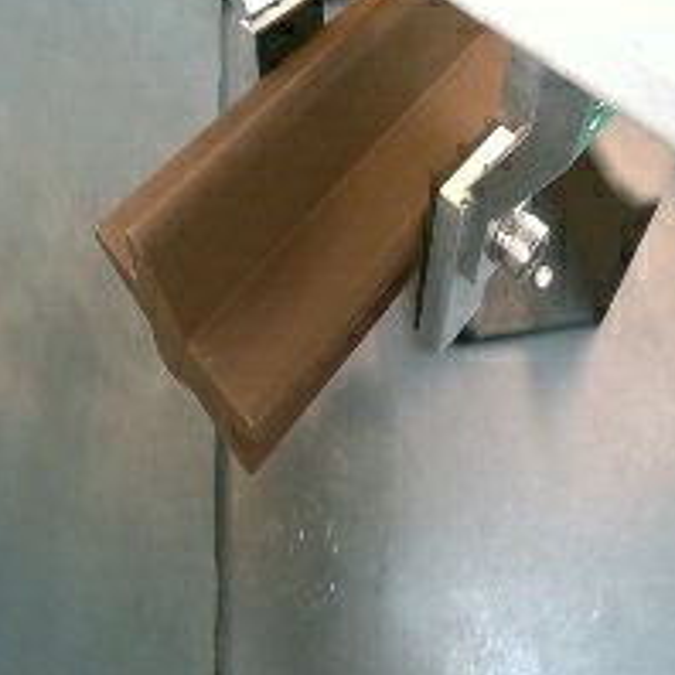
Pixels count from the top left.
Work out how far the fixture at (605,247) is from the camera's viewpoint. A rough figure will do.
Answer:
290 millimetres
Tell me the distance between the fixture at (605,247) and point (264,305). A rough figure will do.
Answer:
240 millimetres
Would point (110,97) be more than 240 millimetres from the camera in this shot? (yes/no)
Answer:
yes
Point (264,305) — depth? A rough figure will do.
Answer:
115 millimetres
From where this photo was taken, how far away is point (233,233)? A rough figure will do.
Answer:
112 millimetres
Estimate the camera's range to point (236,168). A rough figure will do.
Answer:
108 millimetres
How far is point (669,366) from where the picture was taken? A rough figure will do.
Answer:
300 millimetres
